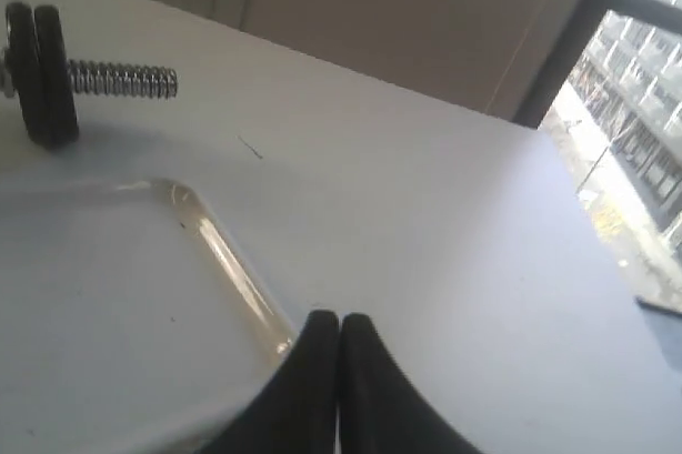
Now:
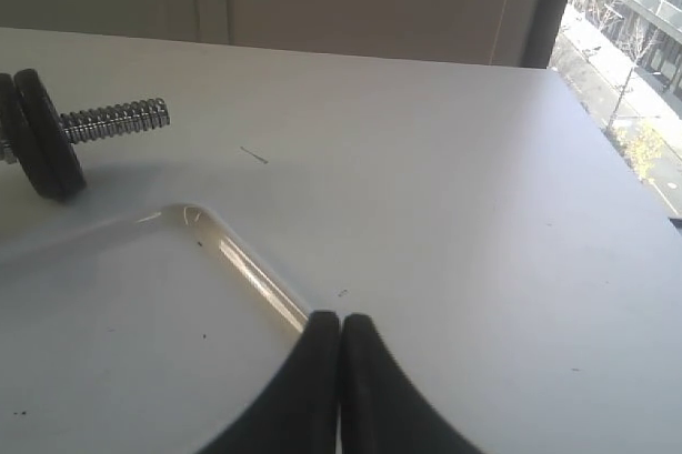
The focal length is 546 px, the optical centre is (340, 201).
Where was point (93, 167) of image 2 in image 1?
[88, 121]
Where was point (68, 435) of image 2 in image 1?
[15, 392]
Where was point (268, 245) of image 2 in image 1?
[250, 241]
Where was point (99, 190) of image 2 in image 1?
[88, 146]
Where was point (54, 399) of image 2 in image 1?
[7, 351]
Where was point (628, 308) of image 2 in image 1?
[583, 378]
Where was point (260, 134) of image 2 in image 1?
[260, 128]
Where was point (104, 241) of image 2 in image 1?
[86, 199]
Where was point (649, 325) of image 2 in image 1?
[599, 399]
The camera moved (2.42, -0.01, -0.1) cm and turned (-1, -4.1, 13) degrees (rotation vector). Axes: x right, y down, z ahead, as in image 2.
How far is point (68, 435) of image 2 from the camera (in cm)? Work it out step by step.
In image 1: (15, 392)
Lens distortion: small
Corrected for the turn = (15, 392) rotated by (1, 4.1, -13) degrees = (115, 436)
Disparity in x = 115 - 68 = 47 px
Pixels from centre = 115 - 340 = -225 px
Depth = (focal length * move right - pixels from centre * move ahead) / disparity = (546 * 2.42 - (-225) * (-0.1)) / 47 = (1321.32 - 22.5) / 47 = 1298.82 / 47 = 27.6 cm
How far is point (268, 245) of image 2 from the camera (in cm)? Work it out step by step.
In image 1: (250, 241)
Lens distortion: small
Corrected for the turn = (250, 241) rotated by (1, 4.1, -13) degrees = (300, 246)
Disparity in x = 300 - 268 = 32 px
Pixels from centre = 300 - 340 = -40 px
Depth = (focal length * move right - pixels from centre * move ahead) / disparity = (546 * 2.42 - (-40) * (-0.1)) / 32 = (1321.32 - 4) / 32 = 1317.32 / 32 = 41.2 cm
